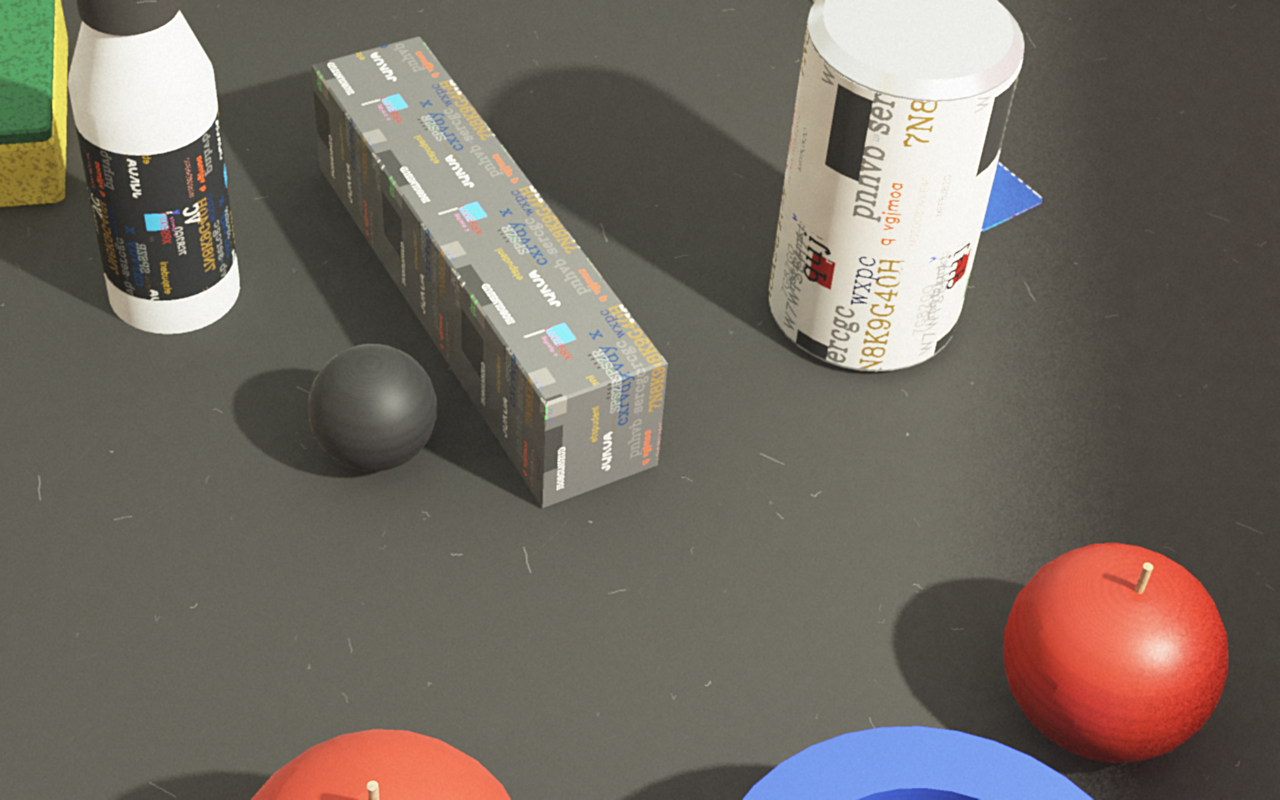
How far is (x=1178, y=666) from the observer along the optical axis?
0.516 metres

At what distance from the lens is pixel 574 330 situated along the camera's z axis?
0.593m

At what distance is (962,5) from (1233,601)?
7.92 inches

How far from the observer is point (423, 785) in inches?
17.94

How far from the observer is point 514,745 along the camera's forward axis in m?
0.545

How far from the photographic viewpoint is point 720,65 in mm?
769

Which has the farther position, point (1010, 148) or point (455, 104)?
point (1010, 148)

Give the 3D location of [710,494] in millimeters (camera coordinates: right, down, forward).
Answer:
(22, 30, 614)

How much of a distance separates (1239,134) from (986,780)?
1.200ft

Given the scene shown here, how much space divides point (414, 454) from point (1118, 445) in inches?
9.09

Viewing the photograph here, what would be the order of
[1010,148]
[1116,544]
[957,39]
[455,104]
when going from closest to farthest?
1. [1116,544]
2. [957,39]
3. [455,104]
4. [1010,148]

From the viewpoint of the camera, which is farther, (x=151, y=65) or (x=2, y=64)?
(x=2, y=64)

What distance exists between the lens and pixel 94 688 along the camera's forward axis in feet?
1.805

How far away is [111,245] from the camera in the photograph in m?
0.626

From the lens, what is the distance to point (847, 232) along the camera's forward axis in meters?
0.610

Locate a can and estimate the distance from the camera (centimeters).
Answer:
[890,174], 58.9 centimeters

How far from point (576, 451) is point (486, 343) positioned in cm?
4.5

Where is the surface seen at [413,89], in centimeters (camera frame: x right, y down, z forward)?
(-7.8, -10.7, 67.0)
